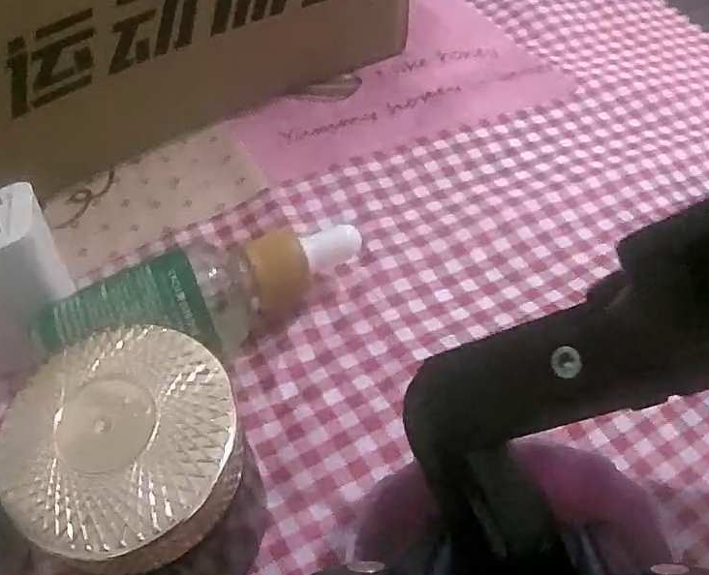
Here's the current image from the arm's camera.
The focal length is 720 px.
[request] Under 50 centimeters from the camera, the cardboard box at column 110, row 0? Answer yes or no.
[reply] Yes.
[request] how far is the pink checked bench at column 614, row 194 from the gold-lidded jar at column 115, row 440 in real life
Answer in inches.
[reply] 7.0 inches.
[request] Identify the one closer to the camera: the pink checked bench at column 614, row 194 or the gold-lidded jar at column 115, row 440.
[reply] The gold-lidded jar.
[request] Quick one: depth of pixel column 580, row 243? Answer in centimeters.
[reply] 22.0 centimeters.
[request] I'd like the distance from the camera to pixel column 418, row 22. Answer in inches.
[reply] 12.7 inches.
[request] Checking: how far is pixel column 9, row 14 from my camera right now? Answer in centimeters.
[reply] 20.0 centimeters.
